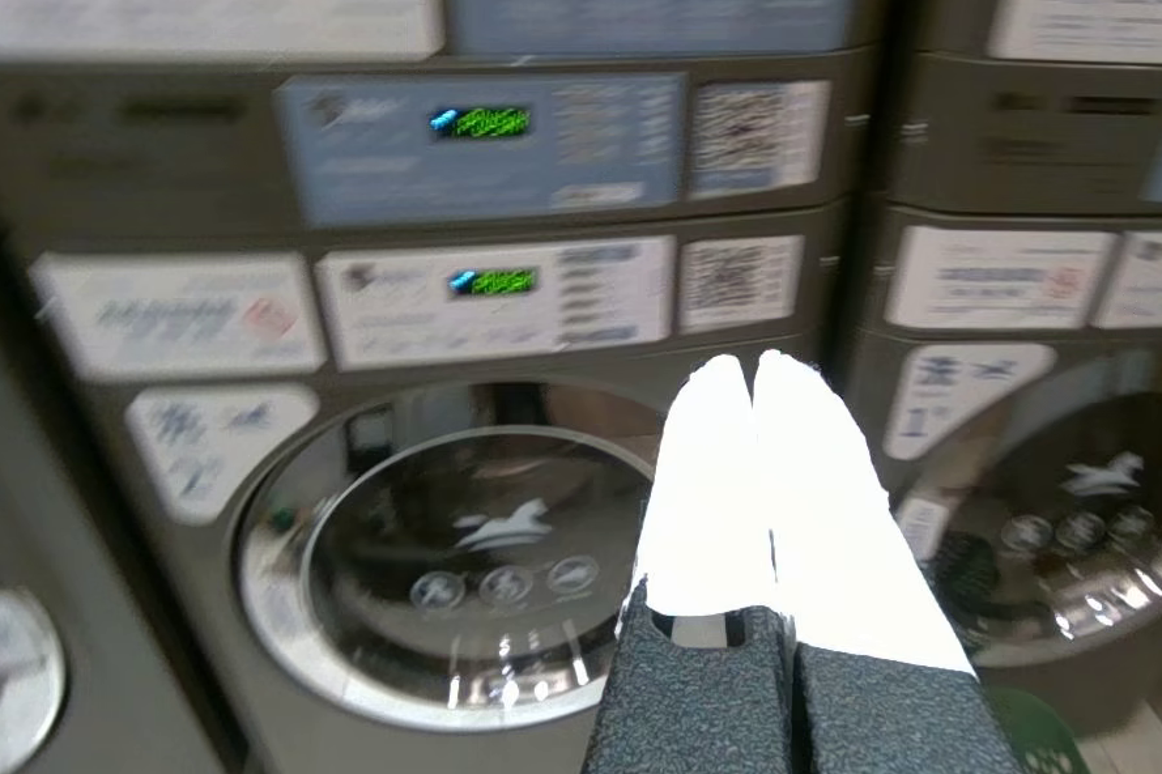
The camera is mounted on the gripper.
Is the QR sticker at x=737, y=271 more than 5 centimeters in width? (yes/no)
Yes.

